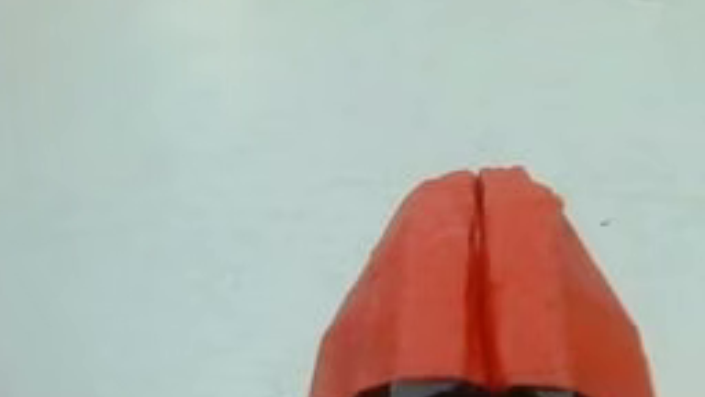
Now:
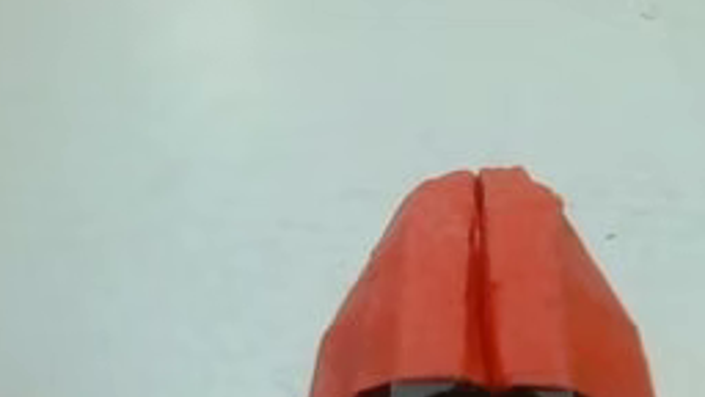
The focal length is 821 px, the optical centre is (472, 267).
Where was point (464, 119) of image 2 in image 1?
[456, 107]
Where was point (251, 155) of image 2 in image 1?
[241, 146]
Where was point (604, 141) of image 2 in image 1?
[599, 128]
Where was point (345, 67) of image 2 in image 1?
[336, 54]
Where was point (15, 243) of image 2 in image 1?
[0, 239]
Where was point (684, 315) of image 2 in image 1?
[679, 305]
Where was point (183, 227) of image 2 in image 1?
[170, 220]
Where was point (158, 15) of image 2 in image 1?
[146, 2]
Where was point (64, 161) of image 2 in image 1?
[50, 153]
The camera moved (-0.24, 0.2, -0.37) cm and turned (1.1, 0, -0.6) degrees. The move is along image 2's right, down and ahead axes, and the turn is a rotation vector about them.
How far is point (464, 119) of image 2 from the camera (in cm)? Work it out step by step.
Same point in image 1: (456, 107)
Lens distortion: small
Corrected for the turn = (456, 107) rotated by (-1.1, 0, 0.6) degrees = (458, 123)
Parallax in x = 458 - 464 = -6 px, too small to triangulate
Depth by eye ≈ 32.7 cm
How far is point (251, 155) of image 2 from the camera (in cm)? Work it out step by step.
Same point in image 1: (241, 146)
Lens distortion: small
Corrected for the turn = (241, 146) rotated by (-1.1, 0, 0.6) degrees = (243, 160)
Parallax in x = 243 - 251 = -8 px, too small to triangulate
Depth by eye ≈ 29.6 cm
